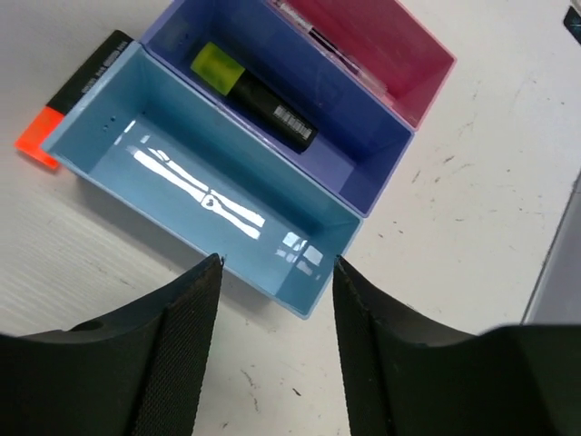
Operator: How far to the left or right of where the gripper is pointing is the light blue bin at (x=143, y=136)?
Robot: 99 millimetres left.
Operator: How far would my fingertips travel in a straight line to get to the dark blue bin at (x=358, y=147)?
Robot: 176 millimetres.
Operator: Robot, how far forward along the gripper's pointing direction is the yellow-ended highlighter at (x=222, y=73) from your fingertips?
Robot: 168 millimetres.
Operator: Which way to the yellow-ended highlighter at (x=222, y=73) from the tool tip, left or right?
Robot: Left.
